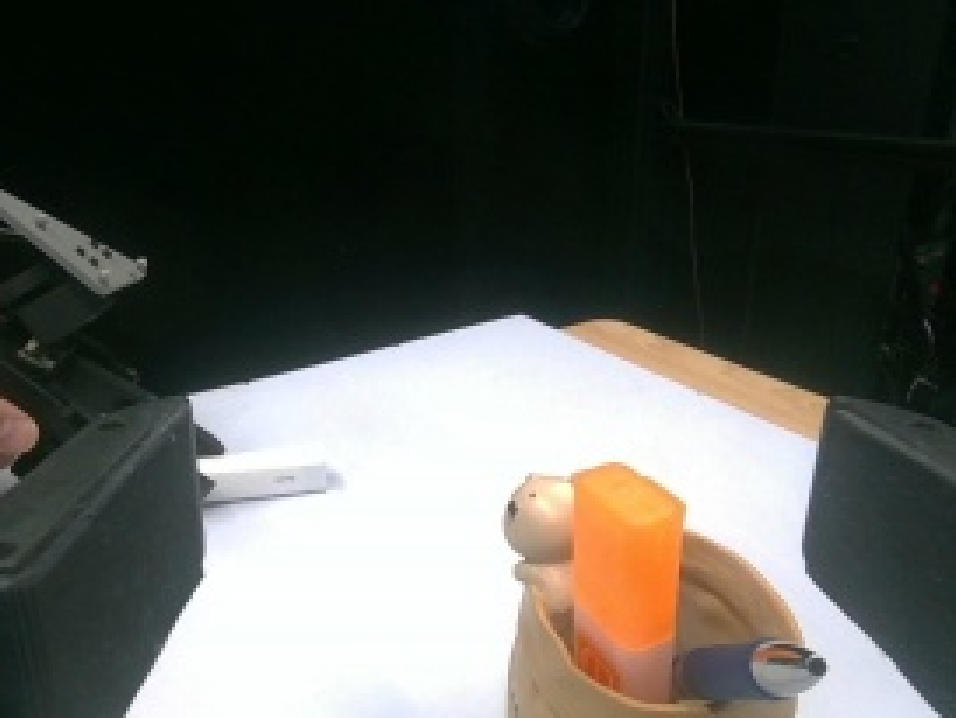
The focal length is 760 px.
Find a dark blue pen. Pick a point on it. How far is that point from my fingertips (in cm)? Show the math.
Where the fingertips would meet: at (486, 430), depth ≈ 11.2 cm
Dark blue pen: at (765, 670), depth ≈ 13.9 cm
Ahead = object depth − fingertip depth = 13.9 − 11.2 = 2.7 cm
Right of the fingertips ≈ 5.4 cm
Down from the fingertips ≈ 4.6 cm
Straight-line distance = √(ahead² + right² + down²) = √(2.7² + 5.4² + 4.6²) = 7.6 cm
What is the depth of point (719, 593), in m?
0.23
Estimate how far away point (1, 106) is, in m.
0.87
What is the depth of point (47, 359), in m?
0.36
